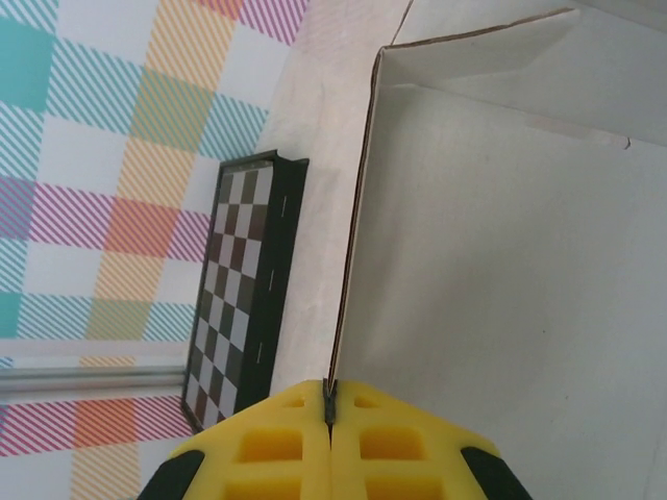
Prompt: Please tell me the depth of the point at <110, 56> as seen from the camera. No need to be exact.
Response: The camera is 46 centimetres from the point at <110, 56>.

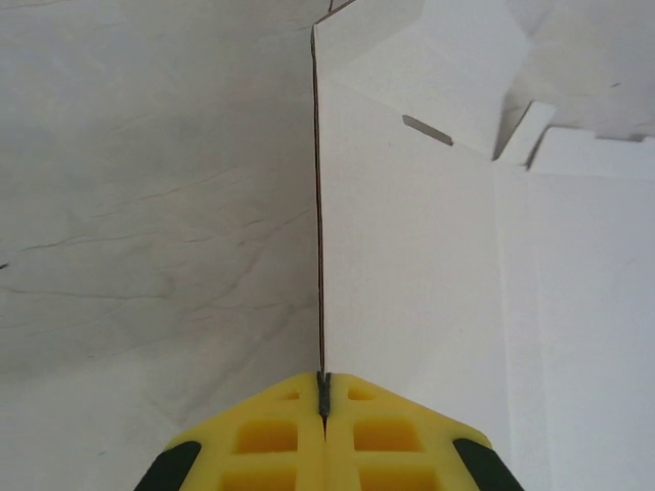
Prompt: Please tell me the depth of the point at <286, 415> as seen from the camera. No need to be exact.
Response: The camera is 7 centimetres from the point at <286, 415>.

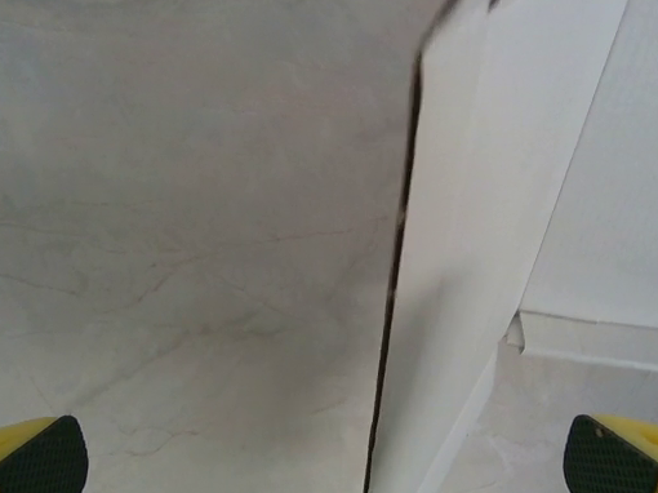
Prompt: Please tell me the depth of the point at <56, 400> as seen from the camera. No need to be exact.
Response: The camera is 20 centimetres from the point at <56, 400>.

